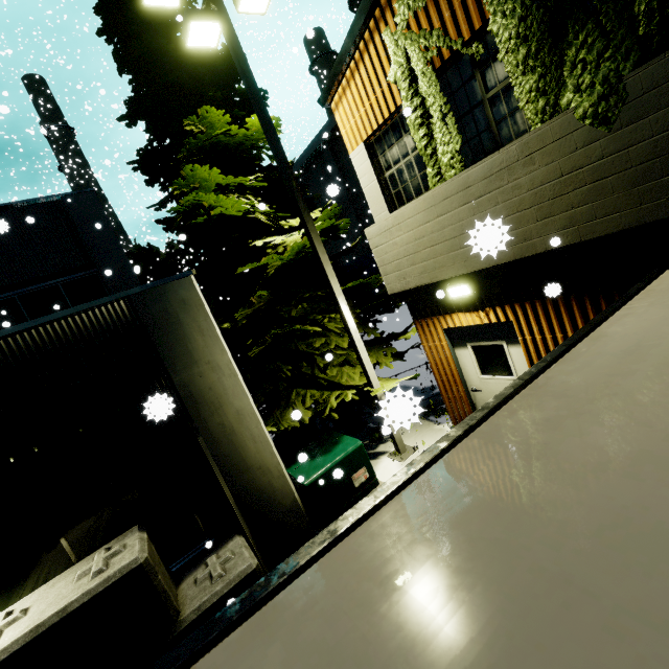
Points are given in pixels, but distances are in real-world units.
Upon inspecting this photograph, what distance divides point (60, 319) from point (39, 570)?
10.8 ft

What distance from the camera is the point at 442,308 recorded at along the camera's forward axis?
667 cm

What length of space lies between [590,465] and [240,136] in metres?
9.22

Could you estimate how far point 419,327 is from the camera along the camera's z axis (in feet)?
24.3

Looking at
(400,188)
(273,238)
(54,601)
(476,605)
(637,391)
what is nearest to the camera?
(476,605)

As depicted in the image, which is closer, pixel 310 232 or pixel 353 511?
pixel 353 511

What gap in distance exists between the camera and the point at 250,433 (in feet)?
18.3

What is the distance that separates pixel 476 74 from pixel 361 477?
675 cm

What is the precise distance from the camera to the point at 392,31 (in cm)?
519

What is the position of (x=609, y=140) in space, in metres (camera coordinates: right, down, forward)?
(2.99, -2.11, 3.63)

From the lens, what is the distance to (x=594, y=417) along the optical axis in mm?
1083

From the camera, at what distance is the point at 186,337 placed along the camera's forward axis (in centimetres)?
519

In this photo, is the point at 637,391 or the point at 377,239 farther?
the point at 377,239

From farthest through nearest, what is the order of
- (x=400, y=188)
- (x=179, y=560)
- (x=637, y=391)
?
(x=400, y=188), (x=179, y=560), (x=637, y=391)

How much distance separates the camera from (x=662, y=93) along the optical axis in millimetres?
3213

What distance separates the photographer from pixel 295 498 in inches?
232

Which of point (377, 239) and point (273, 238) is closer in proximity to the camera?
point (377, 239)

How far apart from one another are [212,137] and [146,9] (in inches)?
157

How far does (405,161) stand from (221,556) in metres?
7.16

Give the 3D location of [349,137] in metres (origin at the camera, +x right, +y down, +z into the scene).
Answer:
(0.30, -3.96, 6.73)

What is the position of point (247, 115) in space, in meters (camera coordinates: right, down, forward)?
(-2.39, -5.98, 9.14)

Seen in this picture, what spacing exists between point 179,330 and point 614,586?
5.41 meters

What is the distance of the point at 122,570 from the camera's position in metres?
3.79
